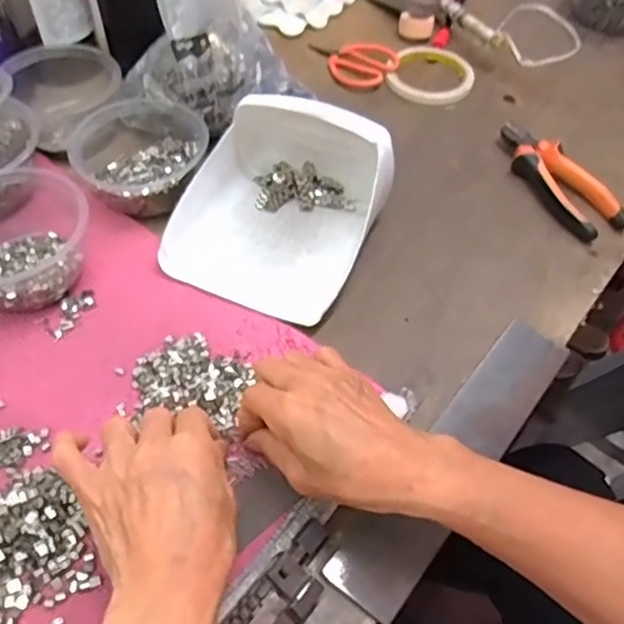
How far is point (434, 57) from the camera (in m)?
0.694
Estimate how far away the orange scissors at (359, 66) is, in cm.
70.2
